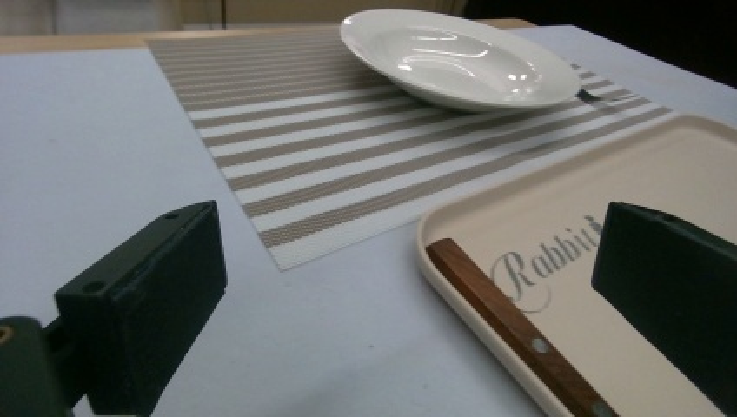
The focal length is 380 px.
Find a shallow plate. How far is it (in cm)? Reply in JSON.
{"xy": [471, 68], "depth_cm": 38.5}
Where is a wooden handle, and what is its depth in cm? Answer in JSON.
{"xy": [515, 329], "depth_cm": 14.9}
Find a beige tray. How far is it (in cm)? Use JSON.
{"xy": [524, 226], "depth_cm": 21.5}
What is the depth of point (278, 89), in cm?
30.2
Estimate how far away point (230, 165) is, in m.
0.221
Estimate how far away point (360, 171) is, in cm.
23.7
